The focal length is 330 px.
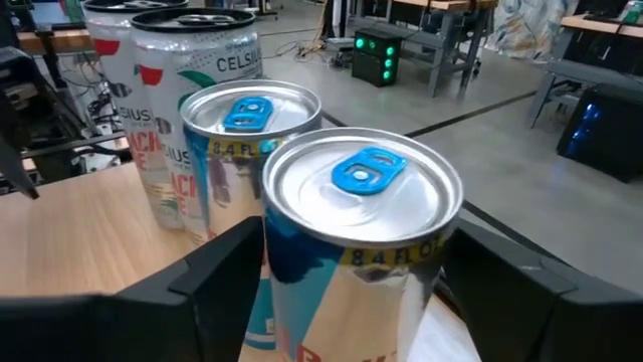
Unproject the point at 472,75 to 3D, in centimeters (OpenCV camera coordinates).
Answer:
(171.3, -116.7, 365.6)

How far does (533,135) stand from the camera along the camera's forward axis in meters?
2.57

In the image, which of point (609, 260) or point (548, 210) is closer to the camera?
point (609, 260)

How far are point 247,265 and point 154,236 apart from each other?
20.0cm

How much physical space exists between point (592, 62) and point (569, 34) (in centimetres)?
26.5

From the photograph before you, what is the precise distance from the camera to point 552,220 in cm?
176.5

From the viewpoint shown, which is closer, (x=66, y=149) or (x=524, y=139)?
(x=66, y=149)

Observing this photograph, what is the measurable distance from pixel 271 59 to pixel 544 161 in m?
3.11

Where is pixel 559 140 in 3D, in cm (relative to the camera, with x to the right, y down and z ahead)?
(185.5, -30.6, 251.4)

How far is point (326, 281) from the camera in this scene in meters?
0.08

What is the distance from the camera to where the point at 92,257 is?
0.23m

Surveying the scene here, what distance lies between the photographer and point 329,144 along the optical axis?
4.04 inches

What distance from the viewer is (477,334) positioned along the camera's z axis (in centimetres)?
8.7

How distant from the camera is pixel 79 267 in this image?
8.90 inches

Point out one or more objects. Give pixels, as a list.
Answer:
- white cans (191, 88)

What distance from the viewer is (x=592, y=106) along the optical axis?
2.12 metres

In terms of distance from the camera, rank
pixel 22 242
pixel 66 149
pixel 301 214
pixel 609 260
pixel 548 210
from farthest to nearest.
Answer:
1. pixel 548 210
2. pixel 609 260
3. pixel 66 149
4. pixel 22 242
5. pixel 301 214

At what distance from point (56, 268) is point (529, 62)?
4.92m
